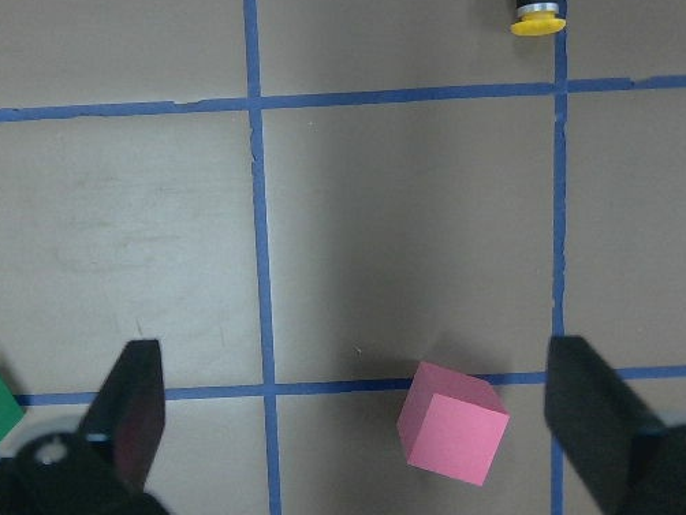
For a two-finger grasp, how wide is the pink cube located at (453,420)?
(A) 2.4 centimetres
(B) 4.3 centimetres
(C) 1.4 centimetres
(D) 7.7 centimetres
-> D
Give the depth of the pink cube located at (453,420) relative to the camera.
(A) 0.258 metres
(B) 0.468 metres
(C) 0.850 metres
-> B
